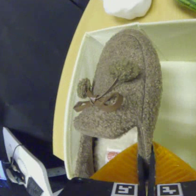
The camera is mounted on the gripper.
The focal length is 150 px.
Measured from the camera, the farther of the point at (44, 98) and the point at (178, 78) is the point at (44, 98).
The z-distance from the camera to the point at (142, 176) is eight centimetres.
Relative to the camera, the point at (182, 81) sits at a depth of twenty-six centimetres.
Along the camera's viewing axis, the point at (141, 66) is thirteen centimetres out.
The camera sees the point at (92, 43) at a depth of twenty-five centimetres.
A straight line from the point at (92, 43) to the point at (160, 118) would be twenty centimetres long.
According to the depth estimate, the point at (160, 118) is twenty-seven centimetres from the camera.
